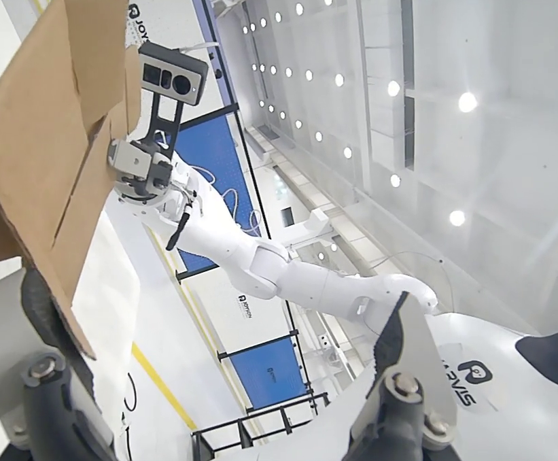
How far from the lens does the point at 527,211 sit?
3498 mm

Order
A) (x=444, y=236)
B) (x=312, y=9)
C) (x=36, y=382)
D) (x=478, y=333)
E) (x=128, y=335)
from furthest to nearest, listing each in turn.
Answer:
(x=312, y=9) > (x=444, y=236) > (x=128, y=335) > (x=478, y=333) > (x=36, y=382)

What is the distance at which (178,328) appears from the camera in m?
2.893

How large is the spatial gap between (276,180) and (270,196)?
0.355m

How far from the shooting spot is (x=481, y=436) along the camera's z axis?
1.138 feet

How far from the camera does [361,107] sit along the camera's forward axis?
206.12 inches

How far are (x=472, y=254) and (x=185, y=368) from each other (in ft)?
12.125

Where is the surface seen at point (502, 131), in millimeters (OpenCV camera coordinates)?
(2135, -937, 3498)

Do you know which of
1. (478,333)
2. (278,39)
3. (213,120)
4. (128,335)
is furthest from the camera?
(278,39)

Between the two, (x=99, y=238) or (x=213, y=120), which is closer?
(x=99, y=238)

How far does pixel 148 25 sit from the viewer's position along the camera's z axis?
254.6cm

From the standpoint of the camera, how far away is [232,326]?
12.753 ft

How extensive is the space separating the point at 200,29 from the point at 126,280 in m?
2.652

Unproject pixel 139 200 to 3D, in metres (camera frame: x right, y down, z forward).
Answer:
(-0.154, -0.034, 0.352)

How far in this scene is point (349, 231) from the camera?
6198mm

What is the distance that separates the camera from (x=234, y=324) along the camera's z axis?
12.753 ft

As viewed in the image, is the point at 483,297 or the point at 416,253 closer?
the point at 483,297

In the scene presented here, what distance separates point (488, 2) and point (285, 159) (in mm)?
4129

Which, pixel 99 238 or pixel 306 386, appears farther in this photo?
pixel 306 386

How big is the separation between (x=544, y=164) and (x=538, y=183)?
0.180 meters

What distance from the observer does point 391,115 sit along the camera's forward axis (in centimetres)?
487.3

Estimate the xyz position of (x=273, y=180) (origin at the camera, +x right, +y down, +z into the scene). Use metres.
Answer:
(-0.118, -0.940, 6.473)

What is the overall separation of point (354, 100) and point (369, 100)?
10.82 inches
